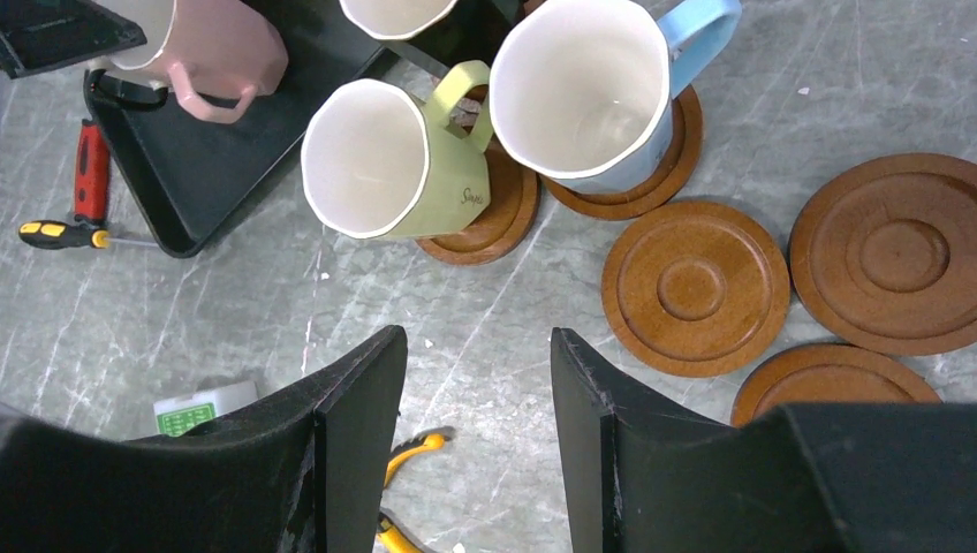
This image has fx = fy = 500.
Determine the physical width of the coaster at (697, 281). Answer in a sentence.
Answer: To fit around the coaster at (697, 281), the fingers should spread 4.3 inches.
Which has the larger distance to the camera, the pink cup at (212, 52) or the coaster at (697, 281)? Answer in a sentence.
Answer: Between the coaster at (697, 281) and the pink cup at (212, 52), the one that lies farther from the camera is the pink cup.
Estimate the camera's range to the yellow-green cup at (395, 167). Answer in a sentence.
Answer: In this image, the depth of the yellow-green cup at (395, 167) is roughly 12.7 inches.
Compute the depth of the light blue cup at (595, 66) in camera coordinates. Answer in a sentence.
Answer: The camera's distance to the light blue cup at (595, 66) comes out to 10.6 inches.
